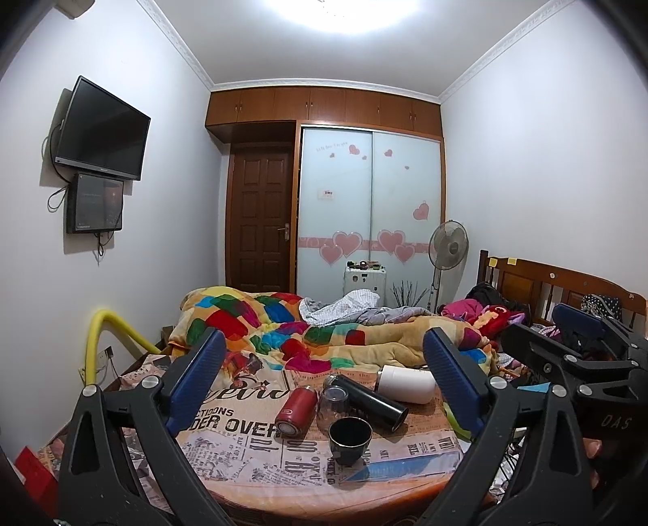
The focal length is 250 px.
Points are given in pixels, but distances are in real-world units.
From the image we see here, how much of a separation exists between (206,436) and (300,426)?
20.2cm

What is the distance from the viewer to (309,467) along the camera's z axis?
0.328m

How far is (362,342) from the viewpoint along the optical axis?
972mm

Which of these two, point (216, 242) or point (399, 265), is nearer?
point (399, 265)

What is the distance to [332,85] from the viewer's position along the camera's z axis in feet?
6.928

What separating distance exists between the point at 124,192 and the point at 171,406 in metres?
1.654

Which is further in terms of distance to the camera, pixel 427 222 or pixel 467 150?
pixel 427 222

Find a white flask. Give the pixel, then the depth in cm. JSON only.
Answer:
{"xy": [405, 383], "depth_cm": 48.9}

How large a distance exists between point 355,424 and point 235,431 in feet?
0.828

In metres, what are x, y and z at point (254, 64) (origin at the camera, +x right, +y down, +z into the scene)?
(-0.659, -1.858, 1.740)

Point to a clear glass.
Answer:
(333, 401)

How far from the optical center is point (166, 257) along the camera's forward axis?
1.730m

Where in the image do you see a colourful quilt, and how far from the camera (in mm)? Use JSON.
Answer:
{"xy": [284, 324], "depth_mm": 1145}

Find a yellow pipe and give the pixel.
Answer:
(92, 340)

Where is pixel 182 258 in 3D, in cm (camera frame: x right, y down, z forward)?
(-129.8, -2.0, 201.9)

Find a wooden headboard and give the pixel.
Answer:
[559, 287]

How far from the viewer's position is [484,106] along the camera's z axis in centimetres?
142.3

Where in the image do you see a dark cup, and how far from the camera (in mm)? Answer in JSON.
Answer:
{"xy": [349, 435], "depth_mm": 362}

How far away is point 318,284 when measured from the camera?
243.4cm

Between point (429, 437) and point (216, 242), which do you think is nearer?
point (429, 437)

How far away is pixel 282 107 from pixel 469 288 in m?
2.468

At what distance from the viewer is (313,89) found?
2130mm

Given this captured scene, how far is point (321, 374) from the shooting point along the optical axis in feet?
2.441
